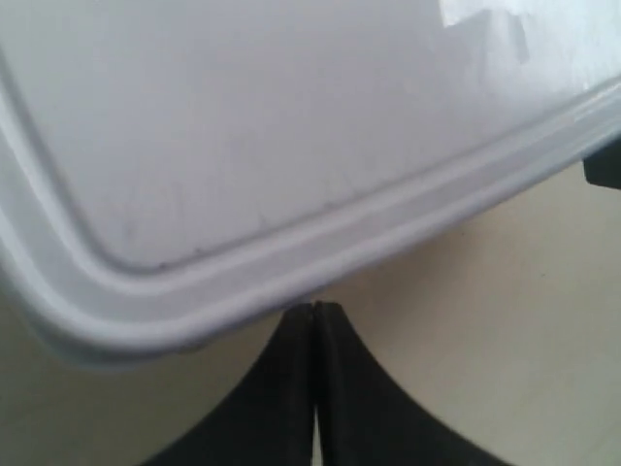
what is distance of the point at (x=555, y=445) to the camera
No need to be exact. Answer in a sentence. Relative to the camera, the point at (x=555, y=445) sits at a depth of 0.21 meters.
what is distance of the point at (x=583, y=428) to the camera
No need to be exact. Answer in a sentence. Relative to the camera, the point at (x=583, y=428) sits at a depth of 0.22 meters.
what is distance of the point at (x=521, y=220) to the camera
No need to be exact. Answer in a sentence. Relative to the camera, the point at (x=521, y=220) sits at a depth of 0.21 meters.
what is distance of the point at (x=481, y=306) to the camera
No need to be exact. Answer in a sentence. Relative to the camera, the point at (x=481, y=306) sits at a depth of 0.20 meters.
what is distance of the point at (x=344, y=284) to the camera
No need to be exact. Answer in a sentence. Relative to the camera, the point at (x=344, y=284) sits at a depth of 0.17 meters.
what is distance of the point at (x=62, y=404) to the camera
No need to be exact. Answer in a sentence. Relative to the camera, the point at (x=62, y=404) sits at a depth of 0.14 meters.
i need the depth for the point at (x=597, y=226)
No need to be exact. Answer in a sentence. Looking through the camera, the point at (x=597, y=226) is about 0.22 meters away.
